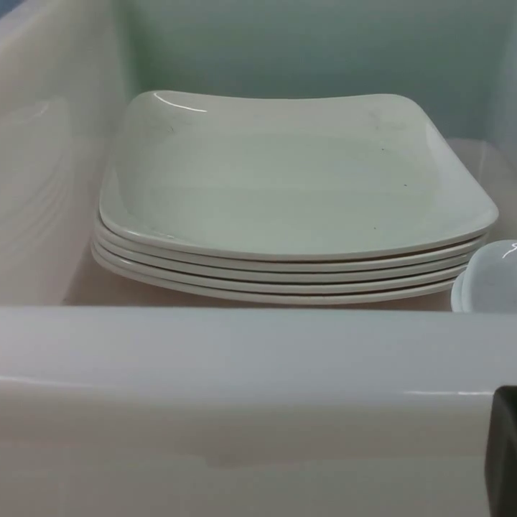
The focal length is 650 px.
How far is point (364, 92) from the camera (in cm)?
60.2
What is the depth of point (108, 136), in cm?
48.8
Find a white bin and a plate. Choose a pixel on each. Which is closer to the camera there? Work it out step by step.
White bin: at (166, 406), depth ~ 14.4 cm
Plate: at (301, 180), depth ~ 44.9 cm
Comparison: 14.4 < 44.9
Closer: white bin
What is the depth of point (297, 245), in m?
0.361
